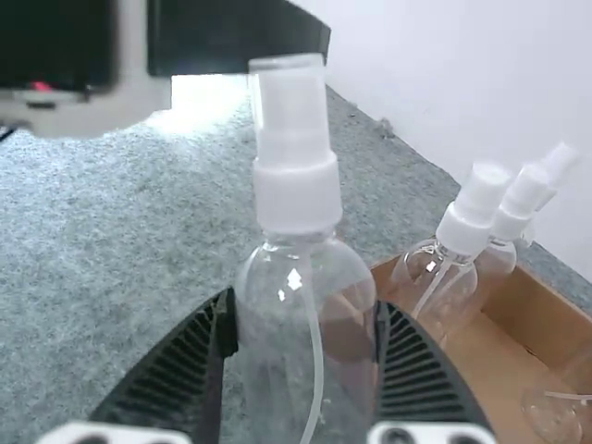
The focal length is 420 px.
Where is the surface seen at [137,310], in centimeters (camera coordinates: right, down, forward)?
(-10.2, 5.3, 25.4)

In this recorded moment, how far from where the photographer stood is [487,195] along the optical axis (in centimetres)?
18.2

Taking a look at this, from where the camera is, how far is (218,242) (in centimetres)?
31.3

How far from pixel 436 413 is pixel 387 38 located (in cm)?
52.4

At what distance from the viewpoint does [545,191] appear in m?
0.21

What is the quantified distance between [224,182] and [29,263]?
16.1 centimetres

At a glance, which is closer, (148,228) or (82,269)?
(82,269)

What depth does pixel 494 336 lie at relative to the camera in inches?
12.38

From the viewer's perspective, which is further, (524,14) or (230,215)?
(524,14)

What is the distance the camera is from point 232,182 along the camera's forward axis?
1.226 feet

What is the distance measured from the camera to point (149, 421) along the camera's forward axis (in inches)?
3.12

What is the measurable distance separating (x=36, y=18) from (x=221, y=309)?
0.08 m

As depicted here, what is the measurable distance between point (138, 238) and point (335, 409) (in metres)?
0.22

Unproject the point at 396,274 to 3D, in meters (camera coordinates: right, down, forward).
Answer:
(0.051, 0.029, 0.234)

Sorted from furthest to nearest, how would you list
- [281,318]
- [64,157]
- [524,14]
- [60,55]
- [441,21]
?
[441,21], [524,14], [64,157], [281,318], [60,55]

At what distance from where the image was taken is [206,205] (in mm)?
342

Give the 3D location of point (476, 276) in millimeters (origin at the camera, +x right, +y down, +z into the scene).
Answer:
(91, 28, 221)

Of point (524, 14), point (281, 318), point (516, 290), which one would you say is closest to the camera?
point (281, 318)

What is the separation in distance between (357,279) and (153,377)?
0.06m

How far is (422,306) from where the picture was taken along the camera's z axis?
0.23 meters

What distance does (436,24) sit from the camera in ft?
1.54

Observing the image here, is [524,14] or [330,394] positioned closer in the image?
[330,394]

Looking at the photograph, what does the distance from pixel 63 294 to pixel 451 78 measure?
43.1 centimetres
